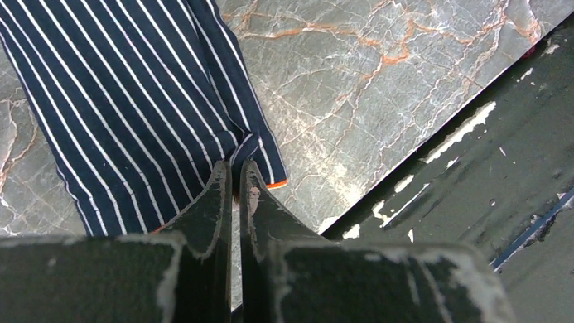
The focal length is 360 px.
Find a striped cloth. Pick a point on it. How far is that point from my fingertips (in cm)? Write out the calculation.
Where the fingertips would meet: at (237, 170), depth ~ 14.9 cm
Striped cloth: at (118, 39), depth ~ 15.3 cm
Forward = object depth - fingertip depth = 15.3 - 14.9 = 0.4 cm
Right of the fingertips ~ -5.1 cm
Down from the fingertips ~ -5.6 cm
Distance = sqrt(forward**2 + right**2 + down**2) = sqrt(0.4**2 + (-5.1)**2 + (-5.6)**2) = 7.6 cm
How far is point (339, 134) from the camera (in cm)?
16.7
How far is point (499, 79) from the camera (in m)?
0.176
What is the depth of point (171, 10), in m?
0.156
